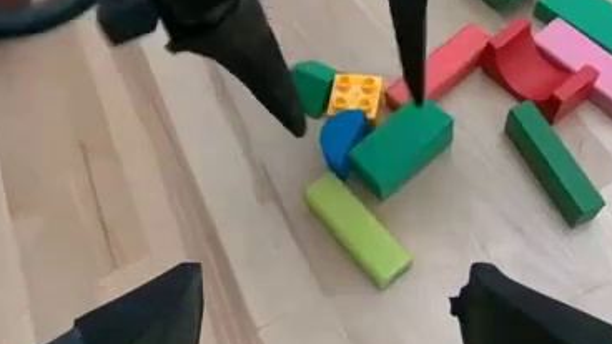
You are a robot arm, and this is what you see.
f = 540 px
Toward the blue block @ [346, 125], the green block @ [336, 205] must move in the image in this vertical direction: up.
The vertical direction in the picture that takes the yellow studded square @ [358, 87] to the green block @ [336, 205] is down.
